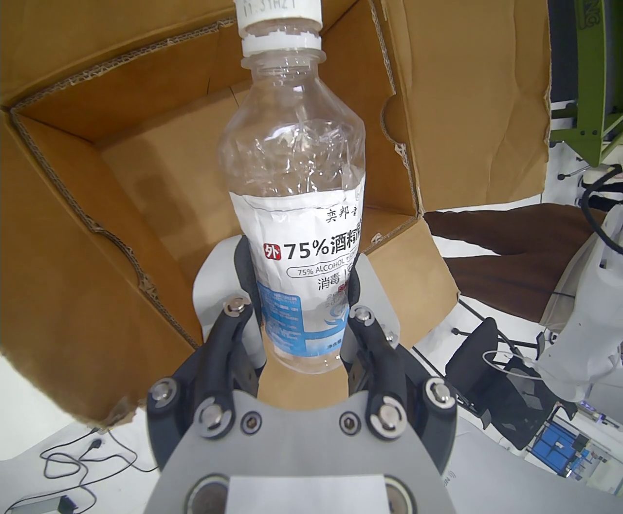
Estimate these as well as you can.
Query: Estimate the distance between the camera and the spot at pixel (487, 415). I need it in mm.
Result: 1240 millimetres
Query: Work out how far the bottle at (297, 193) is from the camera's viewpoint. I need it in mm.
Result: 87 millimetres
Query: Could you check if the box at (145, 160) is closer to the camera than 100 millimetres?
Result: No
